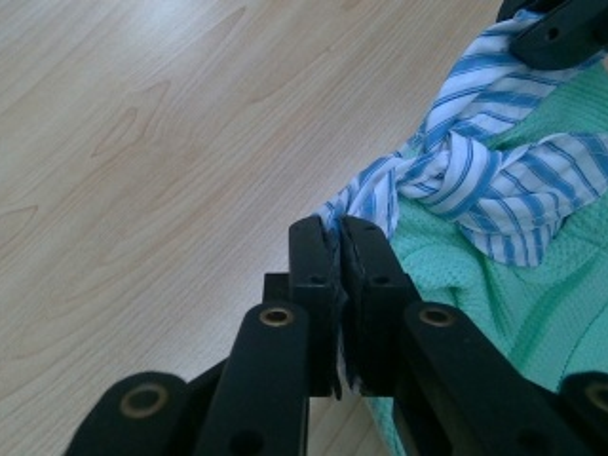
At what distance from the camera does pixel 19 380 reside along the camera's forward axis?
0.174 metres

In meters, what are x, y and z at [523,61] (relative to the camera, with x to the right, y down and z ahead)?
(0.061, -0.046, 0.116)

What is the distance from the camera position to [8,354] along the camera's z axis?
17.8 centimetres

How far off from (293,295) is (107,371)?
138 mm

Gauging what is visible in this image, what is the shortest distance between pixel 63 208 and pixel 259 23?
157 mm

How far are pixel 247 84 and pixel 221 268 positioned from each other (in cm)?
10.9

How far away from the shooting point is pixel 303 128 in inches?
8.82

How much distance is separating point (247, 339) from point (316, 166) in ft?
0.518

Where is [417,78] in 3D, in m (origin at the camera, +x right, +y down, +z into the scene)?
(0.064, -0.085, 0.237)

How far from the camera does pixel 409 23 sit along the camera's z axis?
253mm

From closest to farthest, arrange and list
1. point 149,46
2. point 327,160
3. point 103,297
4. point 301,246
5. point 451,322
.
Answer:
point 451,322 → point 301,246 → point 103,297 → point 327,160 → point 149,46

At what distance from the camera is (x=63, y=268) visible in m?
0.193

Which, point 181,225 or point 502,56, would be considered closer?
point 502,56

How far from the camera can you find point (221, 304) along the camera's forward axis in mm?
188

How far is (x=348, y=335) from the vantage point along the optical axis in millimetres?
87

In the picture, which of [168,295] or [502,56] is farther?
[168,295]

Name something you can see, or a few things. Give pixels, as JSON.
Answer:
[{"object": "striped tie", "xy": [464, 171]}]

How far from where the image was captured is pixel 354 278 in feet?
0.276
